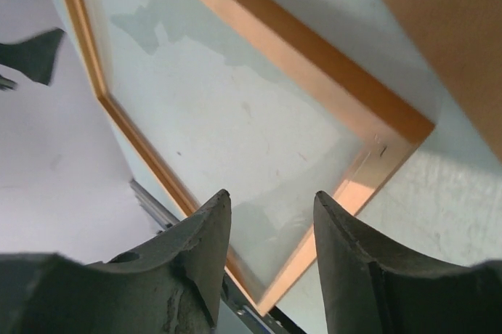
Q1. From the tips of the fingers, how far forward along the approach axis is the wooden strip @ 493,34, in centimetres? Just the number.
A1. 1.1

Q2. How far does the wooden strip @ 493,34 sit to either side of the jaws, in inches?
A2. 2.8 to the right

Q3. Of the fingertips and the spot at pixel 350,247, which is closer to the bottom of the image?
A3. the spot at pixel 350,247

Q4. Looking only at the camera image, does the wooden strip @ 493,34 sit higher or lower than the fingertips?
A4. higher

